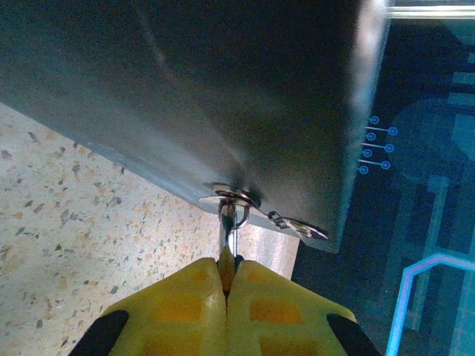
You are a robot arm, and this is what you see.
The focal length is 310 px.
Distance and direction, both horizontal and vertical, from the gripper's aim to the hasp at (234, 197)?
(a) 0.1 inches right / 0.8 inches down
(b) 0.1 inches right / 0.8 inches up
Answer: b
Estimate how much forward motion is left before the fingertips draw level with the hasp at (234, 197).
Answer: 0.5 inches
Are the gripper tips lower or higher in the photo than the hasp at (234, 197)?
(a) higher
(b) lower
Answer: b
